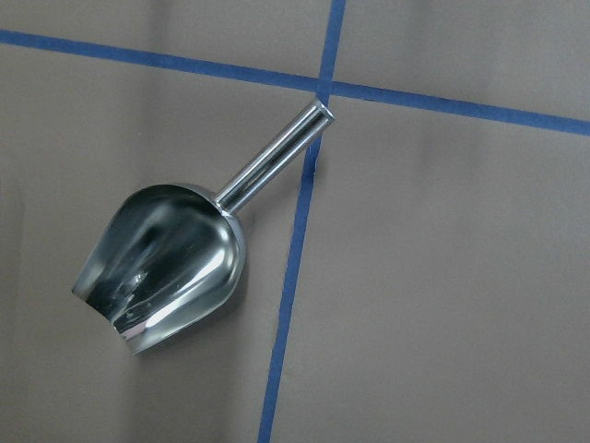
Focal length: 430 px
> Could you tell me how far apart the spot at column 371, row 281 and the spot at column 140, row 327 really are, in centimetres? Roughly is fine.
18 cm
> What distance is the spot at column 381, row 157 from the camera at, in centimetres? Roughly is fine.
32 cm
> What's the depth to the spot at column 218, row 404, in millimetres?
347 mm
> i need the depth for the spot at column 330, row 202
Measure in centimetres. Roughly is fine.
32 cm
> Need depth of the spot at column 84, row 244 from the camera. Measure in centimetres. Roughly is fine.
34 cm
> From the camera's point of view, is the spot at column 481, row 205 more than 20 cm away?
yep
